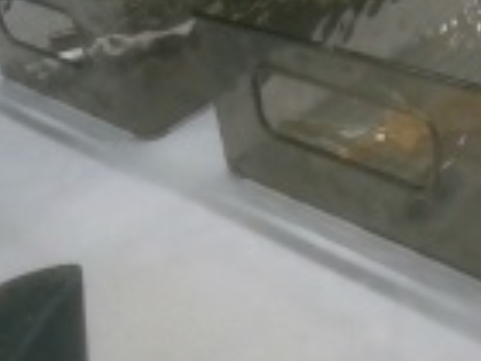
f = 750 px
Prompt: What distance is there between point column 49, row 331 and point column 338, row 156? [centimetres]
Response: 21.8

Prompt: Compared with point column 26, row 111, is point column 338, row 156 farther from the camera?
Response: No

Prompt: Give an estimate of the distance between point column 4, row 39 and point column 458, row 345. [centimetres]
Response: 31.5

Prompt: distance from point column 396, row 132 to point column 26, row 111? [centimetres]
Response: 22.0

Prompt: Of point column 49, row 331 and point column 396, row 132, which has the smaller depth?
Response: point column 49, row 331

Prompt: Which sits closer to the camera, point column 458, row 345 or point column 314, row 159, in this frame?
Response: point column 458, row 345

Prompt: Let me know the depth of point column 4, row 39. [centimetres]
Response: 43.8

